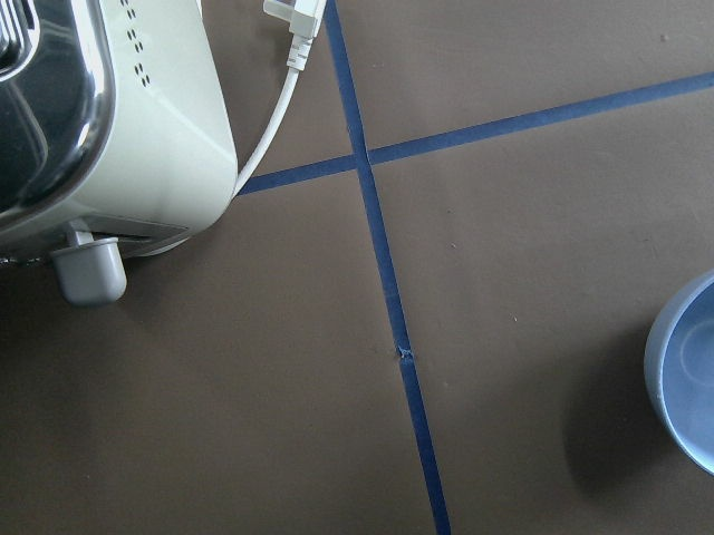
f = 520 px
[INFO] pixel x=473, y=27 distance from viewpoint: 33.5 cm.
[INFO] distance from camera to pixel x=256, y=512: 35.5 cm.
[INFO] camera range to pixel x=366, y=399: 34.9 cm.
